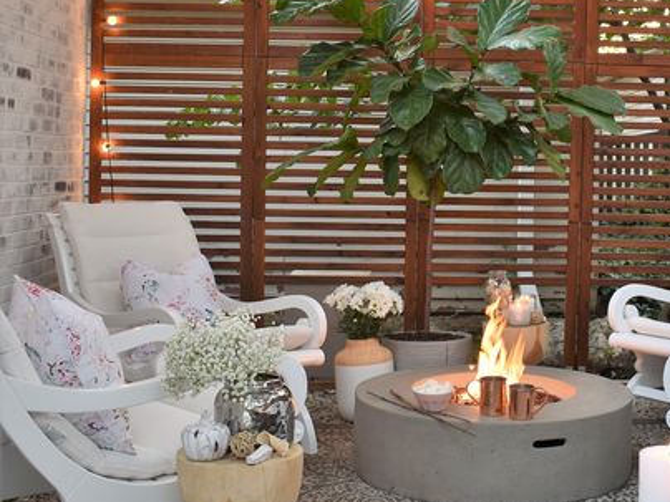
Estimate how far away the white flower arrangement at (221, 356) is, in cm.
330.7
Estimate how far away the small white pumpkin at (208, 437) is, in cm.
325.4
